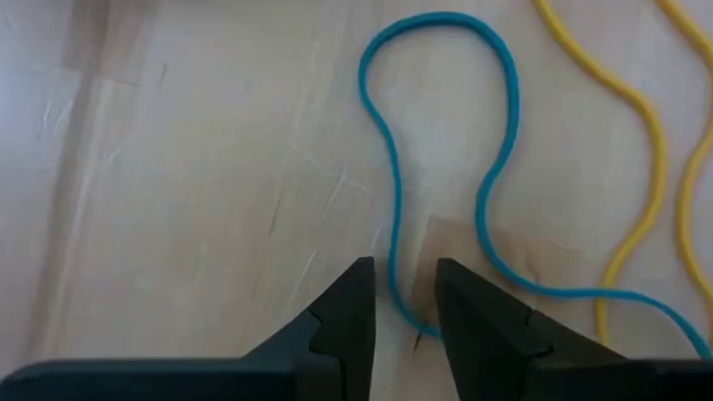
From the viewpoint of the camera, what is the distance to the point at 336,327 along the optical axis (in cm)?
6.7

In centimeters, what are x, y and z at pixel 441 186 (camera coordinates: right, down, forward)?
(2.3, -0.4, 10.6)

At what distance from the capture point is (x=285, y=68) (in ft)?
0.355

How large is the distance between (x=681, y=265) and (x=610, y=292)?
0.070ft

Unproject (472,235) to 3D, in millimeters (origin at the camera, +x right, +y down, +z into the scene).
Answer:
(31, 9, 106)

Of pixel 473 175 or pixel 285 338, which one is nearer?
pixel 285 338

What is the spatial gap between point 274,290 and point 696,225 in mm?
115

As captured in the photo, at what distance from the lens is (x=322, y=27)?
10.8 cm

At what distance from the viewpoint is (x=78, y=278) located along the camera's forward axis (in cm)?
11.0

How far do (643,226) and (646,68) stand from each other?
1.69 inches

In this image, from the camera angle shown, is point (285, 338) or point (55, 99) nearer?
point (285, 338)

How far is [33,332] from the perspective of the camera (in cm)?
11.0

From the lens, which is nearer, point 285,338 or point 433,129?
point 285,338

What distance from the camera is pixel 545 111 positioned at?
0.346 feet

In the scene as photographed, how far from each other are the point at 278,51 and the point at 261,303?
0.223 feet

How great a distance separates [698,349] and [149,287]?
14.9 cm

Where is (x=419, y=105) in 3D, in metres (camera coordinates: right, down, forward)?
(0.017, -0.026, 0.107)

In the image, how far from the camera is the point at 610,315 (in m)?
0.104

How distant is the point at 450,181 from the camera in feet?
0.348

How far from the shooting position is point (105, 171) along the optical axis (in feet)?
0.361
